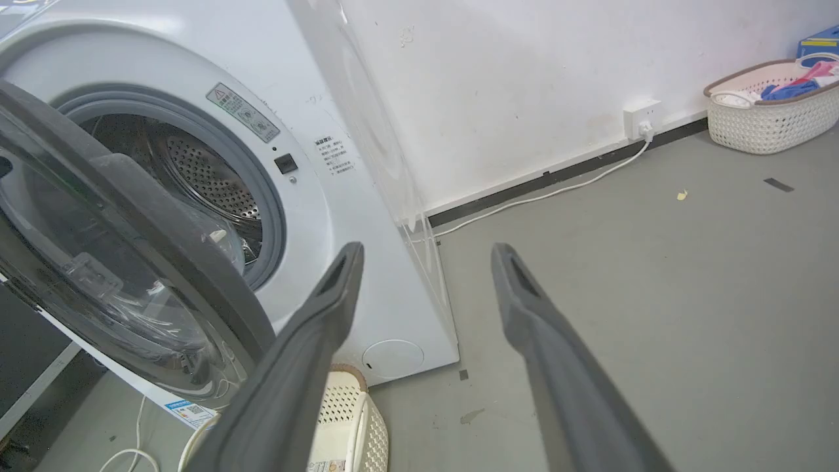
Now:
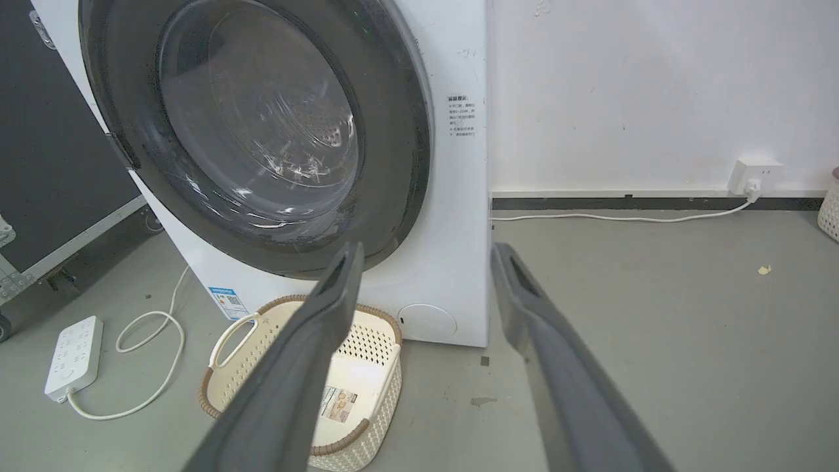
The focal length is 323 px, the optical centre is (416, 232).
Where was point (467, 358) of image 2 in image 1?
[445, 378]
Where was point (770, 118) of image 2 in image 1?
[634, 66]
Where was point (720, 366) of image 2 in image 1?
[673, 296]
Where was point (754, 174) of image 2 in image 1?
[641, 117]
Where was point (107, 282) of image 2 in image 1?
[67, 438]
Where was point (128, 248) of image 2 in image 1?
[81, 395]
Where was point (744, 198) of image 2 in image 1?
[643, 140]
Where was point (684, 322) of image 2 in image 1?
[630, 268]
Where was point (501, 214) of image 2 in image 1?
[441, 229]
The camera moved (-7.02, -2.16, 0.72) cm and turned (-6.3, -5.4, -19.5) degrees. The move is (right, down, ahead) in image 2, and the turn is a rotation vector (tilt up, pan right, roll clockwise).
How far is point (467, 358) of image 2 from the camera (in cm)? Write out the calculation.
In image 1: (445, 378)
Lens distortion: small
Corrected for the turn = (445, 378) rotated by (6.3, 5.4, 19.5) degrees = (431, 345)
Parallax in x = 431 - 467 = -36 px
Pixels from centre = 431 - 416 = 15 px
Depth = (focal length × move right - pixels from centre × move ahead) / parallax = (323 × (-7.02) - 15 × 0.72) / (-36) = (-2267.46 - 10.8) / (-36) = -2278.26 / (-36) = 63.3 cm
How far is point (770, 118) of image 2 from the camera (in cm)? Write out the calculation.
In image 1: (634, 66)
Lens distortion: too large to triangulate
Estimated depth ≈ 74.0 cm
